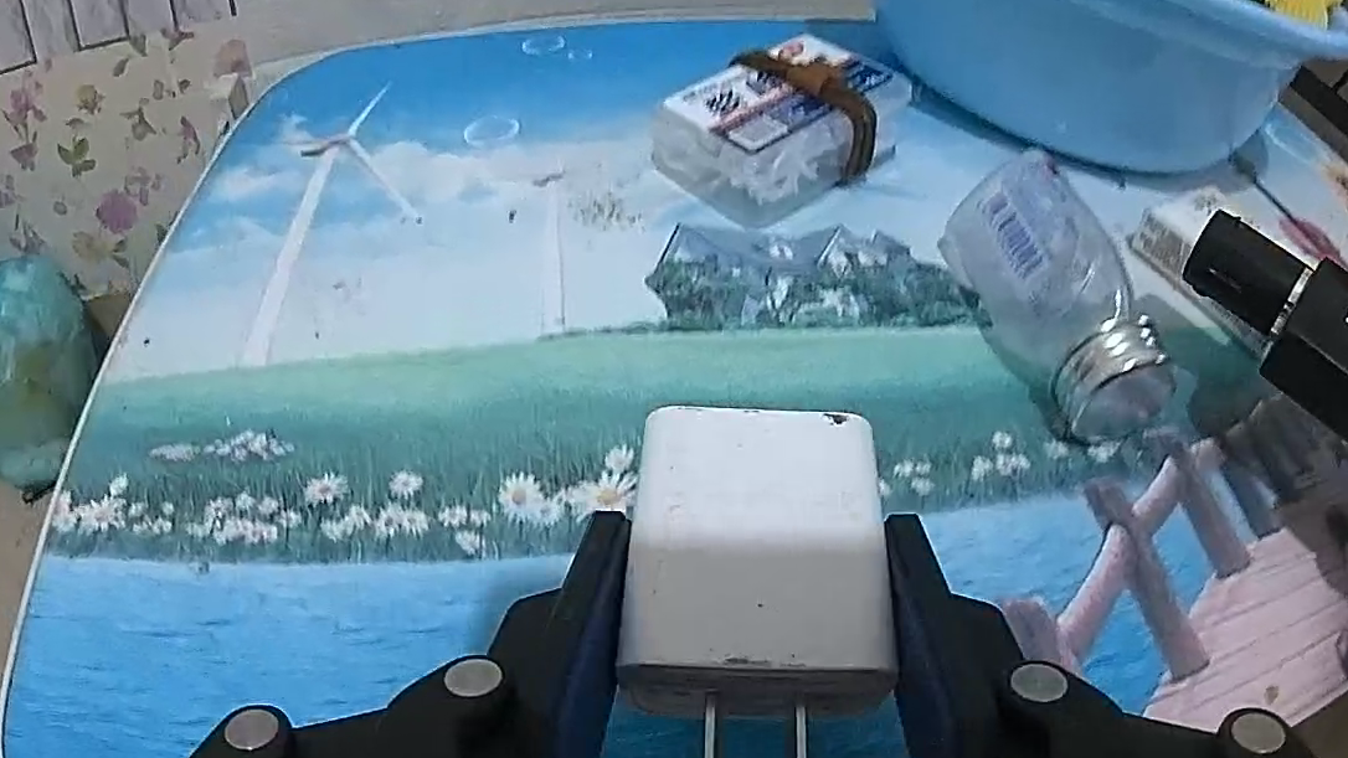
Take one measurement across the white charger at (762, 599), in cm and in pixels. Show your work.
Physical size: about 3.7 cm
Edge pixels: (623, 599), (889, 599)
Size in pixels = 889 - 623 = 266 px
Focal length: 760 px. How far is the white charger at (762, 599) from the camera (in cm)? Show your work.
Depth = focal length * physical size / size in pixels = 760 * 3.7 / 266 = 10.6 cm
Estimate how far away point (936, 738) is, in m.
0.075
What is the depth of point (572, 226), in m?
0.228
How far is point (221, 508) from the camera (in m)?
0.146
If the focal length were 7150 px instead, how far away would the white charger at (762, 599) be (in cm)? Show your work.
Depth = focal length * physical size / size in pixels = 7150 * 3.7 / 266 = 99.5 cm
